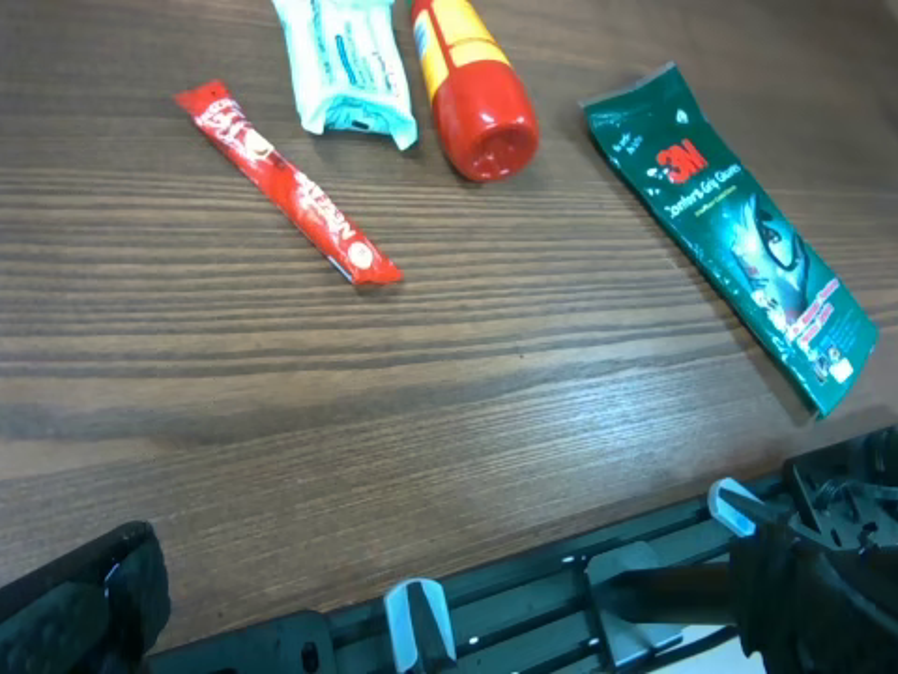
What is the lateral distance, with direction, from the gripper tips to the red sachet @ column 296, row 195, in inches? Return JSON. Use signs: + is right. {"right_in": -3.4}
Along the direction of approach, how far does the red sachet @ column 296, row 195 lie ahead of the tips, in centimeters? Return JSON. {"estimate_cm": 25.9}
